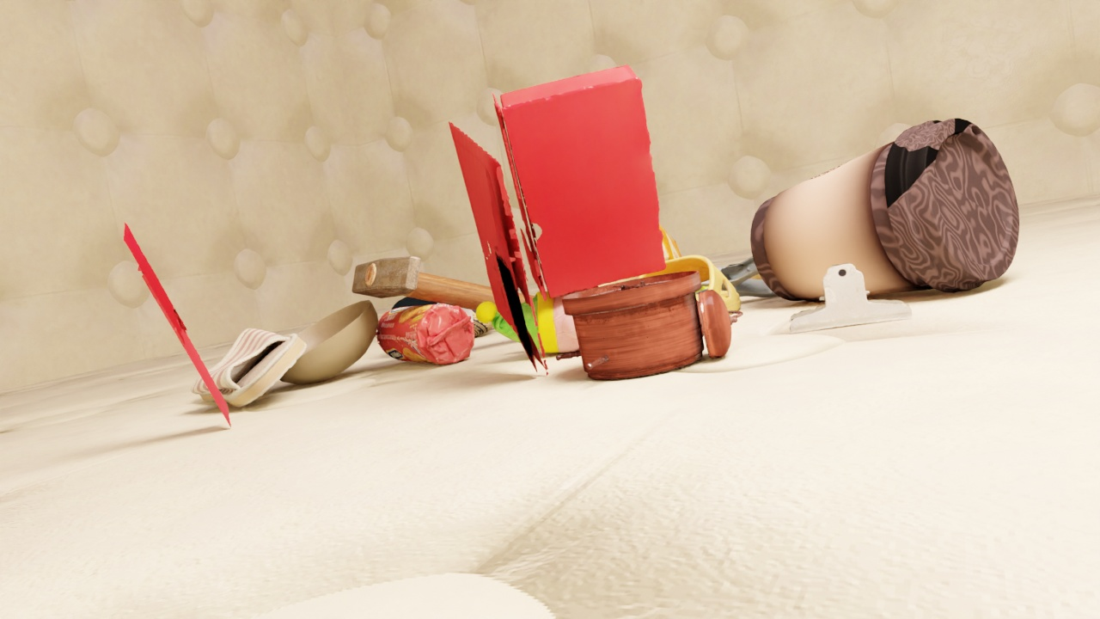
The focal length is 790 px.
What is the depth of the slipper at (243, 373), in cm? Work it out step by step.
Opposite edges: (274, 332), (208, 403)
Real span parallel to the image plane ≈ 11.4 cm
Span in pixels = sqrt((274 - 208)^2 + (403 - 332)^2) = 97 px
Distance from the camera = focal length * real span / span in pixels = 790 * 11.4 / 97 = 92.8 cm
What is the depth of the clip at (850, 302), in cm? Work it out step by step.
Opposite edges: (788, 325), (911, 309)
Real span parallel to the image plane ≈ 11.1 cm
Span in pixels = sqrt((911 - 788)^2 + (325 - 309)^2) = 124 px
Distance from the camera = focal length * real span / span in pixels = 790 * 11.1 / 124 = 70.7 cm
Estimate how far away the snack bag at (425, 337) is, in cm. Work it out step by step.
Opposite edges: (376, 334), (474, 334)
Real span parallel to the image plane ≈ 12.4 cm
Span in pixels = 474 - 376 = 98 px
Distance from the camera = focal length * real span / span in pixels = 790 * 12.4 / 98 = 100.0 cm
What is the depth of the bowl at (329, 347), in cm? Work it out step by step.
Opposite edges: (282, 377), (377, 326)
Real span parallel to the image plane ≈ 13.7 cm
Span in pixels = sqrt((377 - 282)^2 + (377 - 326)^2) = 108 px
Distance from the camera = focal length * real span / span in pixels = 790 * 13.7 / 108 = 100.2 cm
